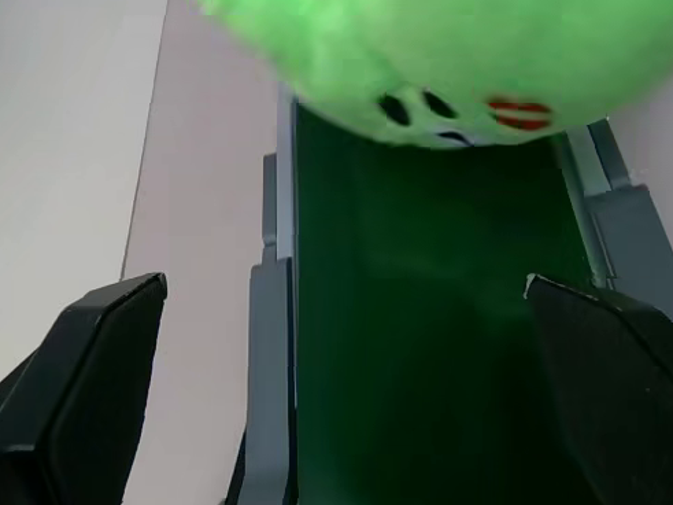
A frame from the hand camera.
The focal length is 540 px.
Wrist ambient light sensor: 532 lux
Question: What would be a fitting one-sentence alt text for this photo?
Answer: A bright green plush toy with a small face sits at the far end of a dark green conveyor-like surface, seen between two black gripper fingers.

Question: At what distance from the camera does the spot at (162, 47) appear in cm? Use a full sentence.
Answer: Seen from the camera, the spot at (162, 47) lies at a depth of 37.9 cm.

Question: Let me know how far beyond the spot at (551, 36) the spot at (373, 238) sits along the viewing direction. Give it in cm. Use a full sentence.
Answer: The spot at (373, 238) is more remote from the camera than the spot at (551, 36) by 6.4 cm.

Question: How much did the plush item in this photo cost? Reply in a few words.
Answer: Can't tell from the photo.

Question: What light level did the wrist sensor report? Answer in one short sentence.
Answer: The wrist sensor reported 532 lux.

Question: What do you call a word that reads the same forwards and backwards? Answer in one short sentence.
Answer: It is called a palindrome.

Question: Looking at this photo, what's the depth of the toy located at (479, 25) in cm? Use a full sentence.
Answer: The distance between the lens and the toy located at (479, 25) is 9.8 cm.

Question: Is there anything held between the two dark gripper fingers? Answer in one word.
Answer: Nothing

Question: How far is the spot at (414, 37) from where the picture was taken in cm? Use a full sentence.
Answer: The estimated depth of the spot at (414, 37) from the camera is 10.5 cm.

